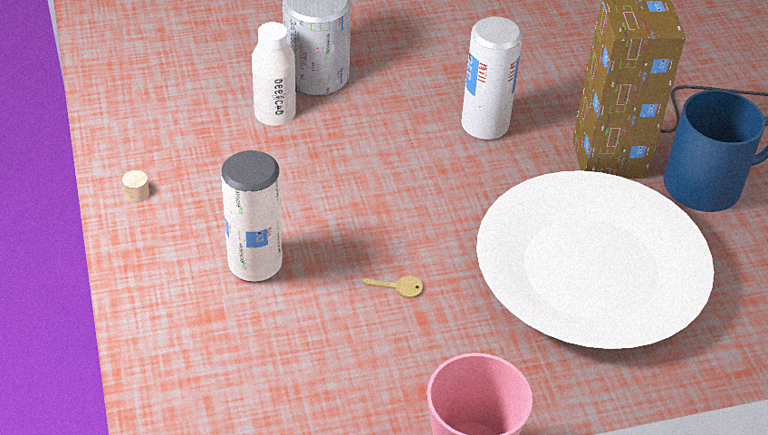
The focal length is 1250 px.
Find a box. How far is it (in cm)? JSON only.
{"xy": [628, 86], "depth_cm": 123.7}
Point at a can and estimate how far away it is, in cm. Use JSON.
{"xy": [491, 77], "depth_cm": 129.8}
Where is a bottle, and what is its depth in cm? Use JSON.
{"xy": [273, 76], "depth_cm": 131.9}
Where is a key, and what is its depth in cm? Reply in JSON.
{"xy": [401, 286], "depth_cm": 121.5}
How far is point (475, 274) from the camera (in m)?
1.234
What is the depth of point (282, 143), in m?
1.351
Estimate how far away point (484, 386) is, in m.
1.080
